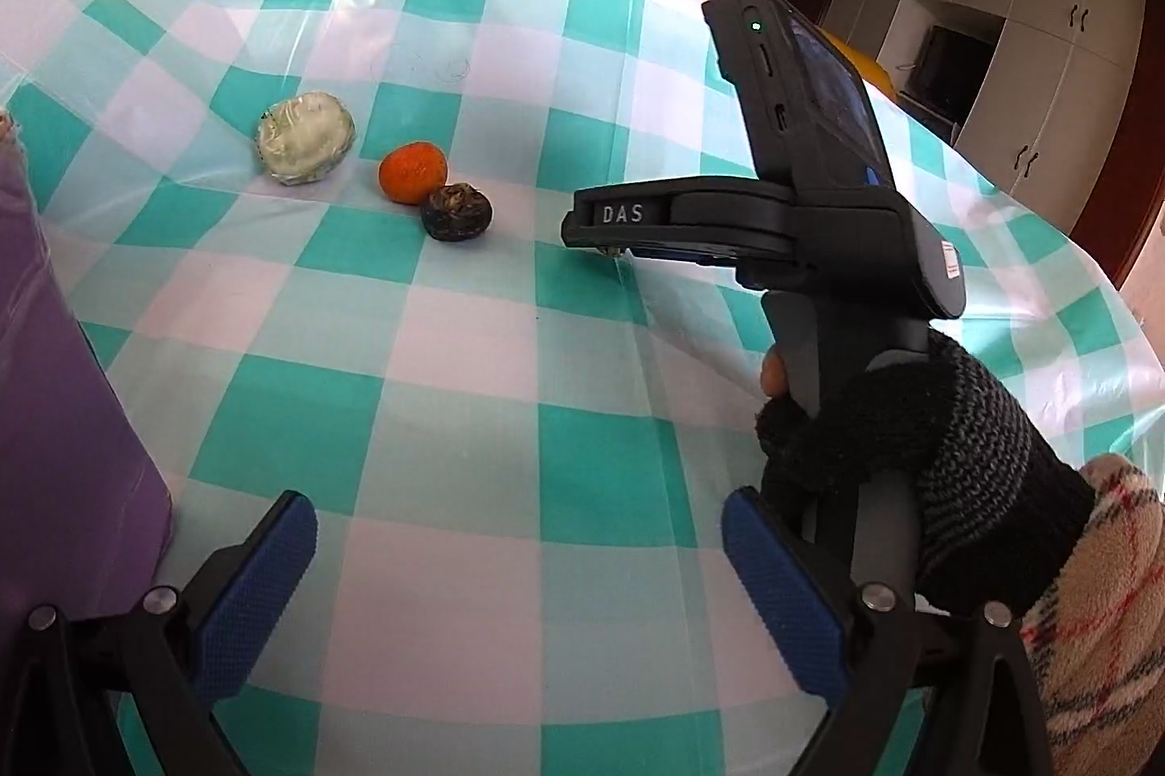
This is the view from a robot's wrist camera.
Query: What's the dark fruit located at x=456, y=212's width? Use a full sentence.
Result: The dark fruit located at x=456, y=212 measures 36 mm across.
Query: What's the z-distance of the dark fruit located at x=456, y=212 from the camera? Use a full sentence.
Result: The dark fruit located at x=456, y=212 lies at roughly 236 mm from the camera.
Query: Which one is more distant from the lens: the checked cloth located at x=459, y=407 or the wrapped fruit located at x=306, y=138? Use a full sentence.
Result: When the checked cloth located at x=459, y=407 and the wrapped fruit located at x=306, y=138 are compared by camera distance, the farther is the wrapped fruit.
